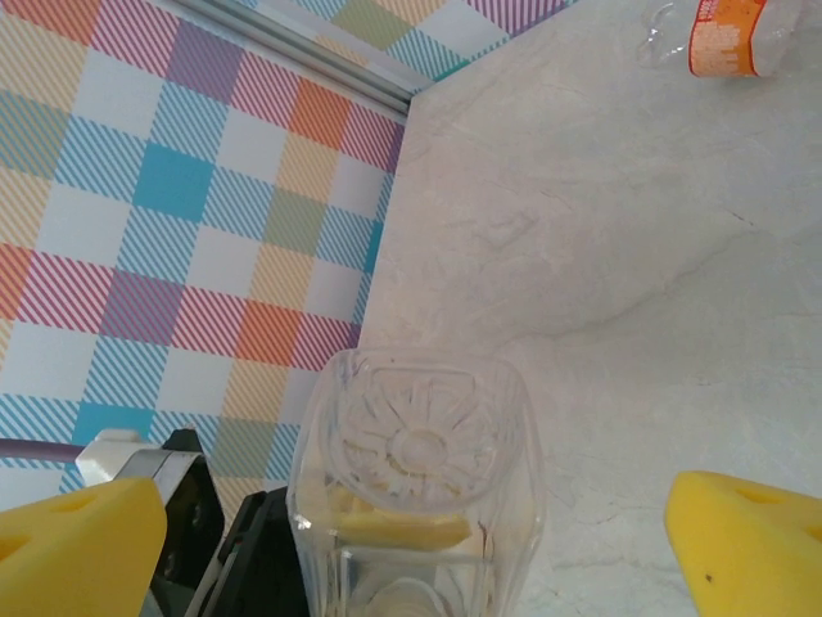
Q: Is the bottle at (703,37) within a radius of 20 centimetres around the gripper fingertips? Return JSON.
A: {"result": false}
